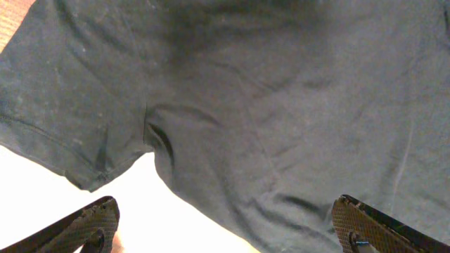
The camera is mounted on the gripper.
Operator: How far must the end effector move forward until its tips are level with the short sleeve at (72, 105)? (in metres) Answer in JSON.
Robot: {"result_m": 0.122}
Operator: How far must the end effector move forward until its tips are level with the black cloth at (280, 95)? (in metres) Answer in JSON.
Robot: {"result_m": 0.162}
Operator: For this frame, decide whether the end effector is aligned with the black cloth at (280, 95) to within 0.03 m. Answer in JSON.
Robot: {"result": false}
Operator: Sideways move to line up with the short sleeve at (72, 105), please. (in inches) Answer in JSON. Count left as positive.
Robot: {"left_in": 5.5}
